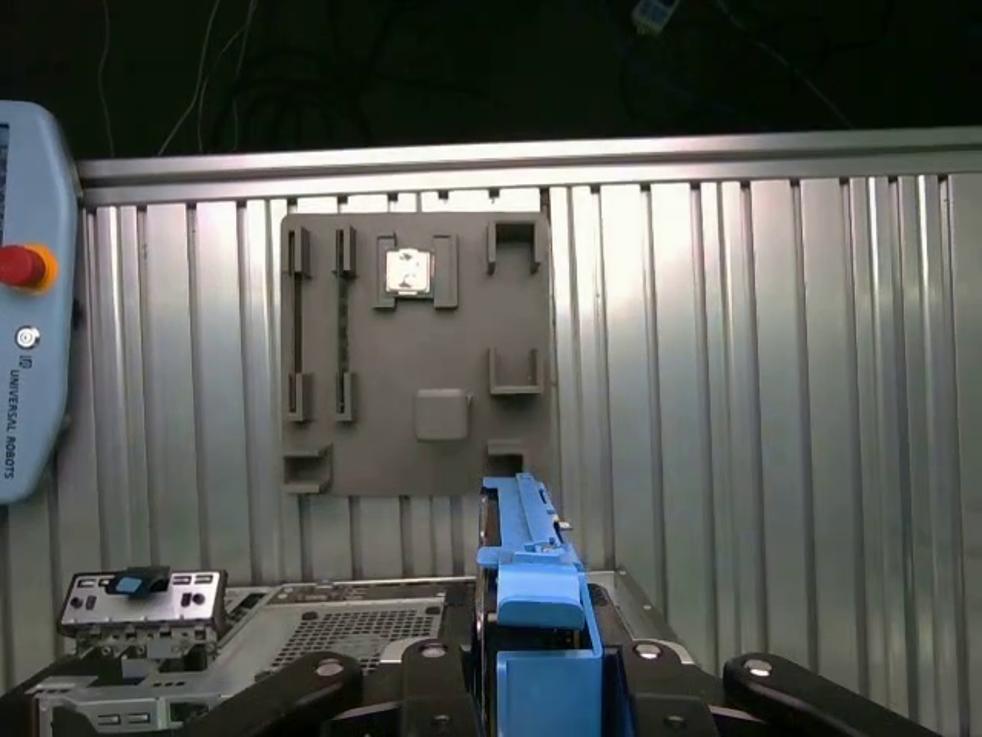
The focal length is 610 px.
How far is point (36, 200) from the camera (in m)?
0.440
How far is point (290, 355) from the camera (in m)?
0.461
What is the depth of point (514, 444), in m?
0.444
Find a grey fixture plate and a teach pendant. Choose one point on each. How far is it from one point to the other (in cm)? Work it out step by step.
Grey fixture plate: at (413, 370), depth ≈ 46.8 cm
Teach pendant: at (29, 309), depth ≈ 43.9 cm
Difference in the image plane ≈ 28.2 cm
Depth difference = 46.8 - 43.9 = 2.9 cm
Total distance = sqrt(difference in the image plane^2 + depth difference^2) = sqrt(28.2^2 + 2.9^2) = 28.3 cm
